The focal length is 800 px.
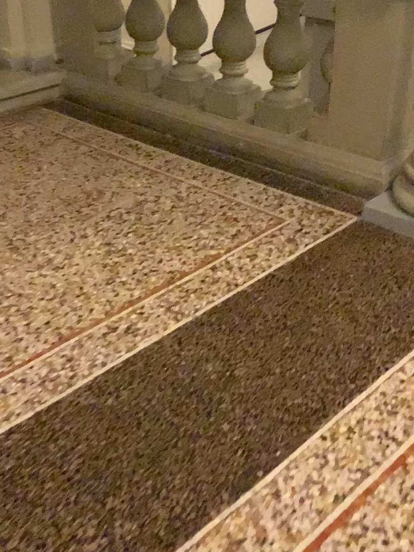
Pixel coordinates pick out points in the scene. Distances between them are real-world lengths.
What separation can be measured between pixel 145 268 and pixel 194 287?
0.19 metres

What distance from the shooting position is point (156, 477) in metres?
1.75

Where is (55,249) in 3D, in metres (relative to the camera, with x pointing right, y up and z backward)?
(-0.50, 0.09, -2.63)

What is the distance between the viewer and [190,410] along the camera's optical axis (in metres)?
1.95

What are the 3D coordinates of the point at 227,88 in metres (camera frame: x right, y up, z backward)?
(0.09, 0.79, -3.35)

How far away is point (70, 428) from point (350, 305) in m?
0.93

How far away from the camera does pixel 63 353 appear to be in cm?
214

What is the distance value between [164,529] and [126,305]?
0.84m

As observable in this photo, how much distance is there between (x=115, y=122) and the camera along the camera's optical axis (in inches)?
146

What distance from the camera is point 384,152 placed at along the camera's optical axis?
2797 mm

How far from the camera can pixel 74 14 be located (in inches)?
145

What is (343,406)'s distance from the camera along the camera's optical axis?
1.97 metres

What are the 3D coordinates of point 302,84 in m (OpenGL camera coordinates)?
(0.37, 0.73, -3.04)

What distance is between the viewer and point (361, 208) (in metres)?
2.81

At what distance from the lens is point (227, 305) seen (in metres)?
2.35
